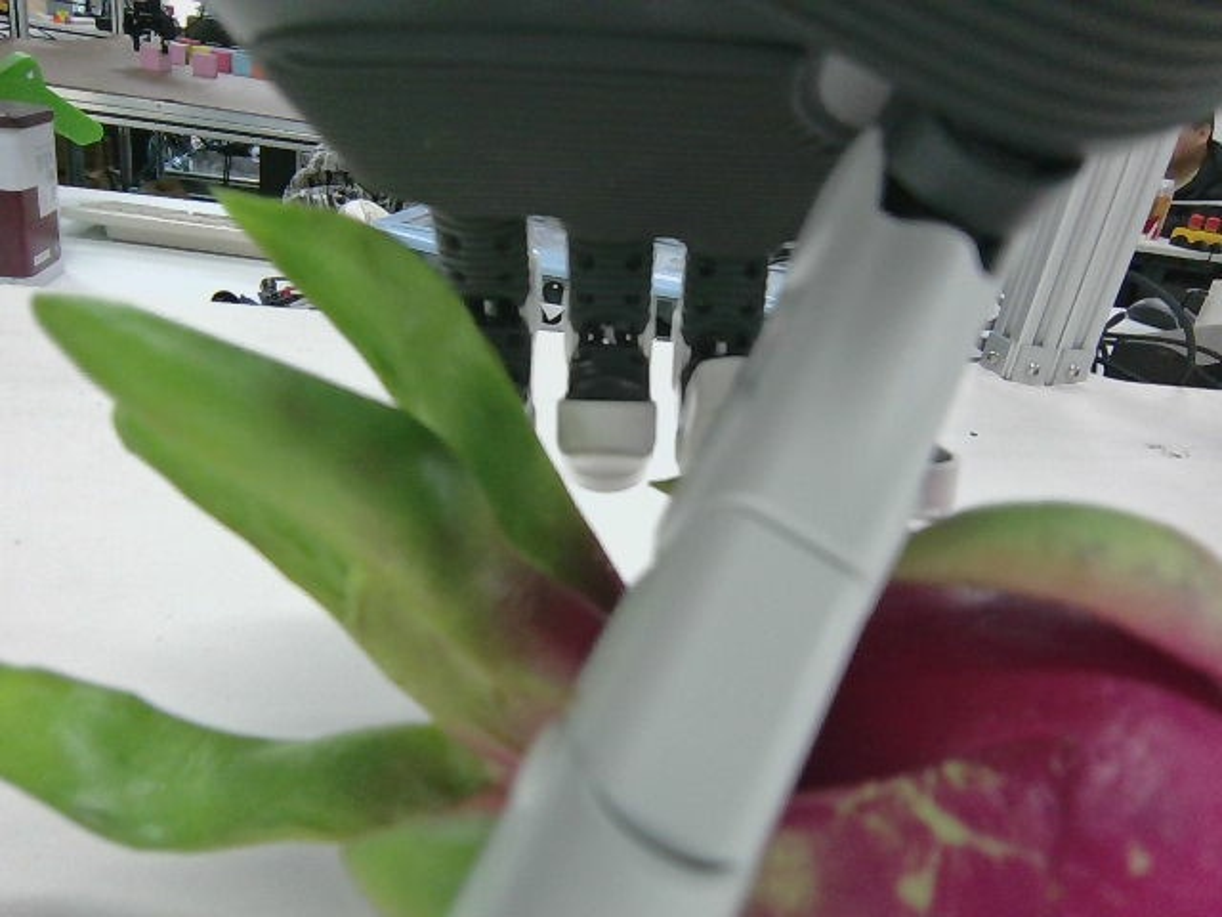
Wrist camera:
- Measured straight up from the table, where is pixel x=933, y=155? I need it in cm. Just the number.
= 15.0
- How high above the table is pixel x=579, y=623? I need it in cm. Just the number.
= 9.1
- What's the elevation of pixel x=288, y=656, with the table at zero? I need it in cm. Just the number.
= 0.0
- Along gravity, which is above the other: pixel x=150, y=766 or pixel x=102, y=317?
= pixel x=102, y=317
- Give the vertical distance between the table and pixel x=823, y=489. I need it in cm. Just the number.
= 12.7
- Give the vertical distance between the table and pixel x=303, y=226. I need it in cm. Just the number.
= 12.9
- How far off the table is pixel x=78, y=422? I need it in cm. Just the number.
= 0.0
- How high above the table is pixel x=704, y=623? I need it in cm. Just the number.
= 11.7
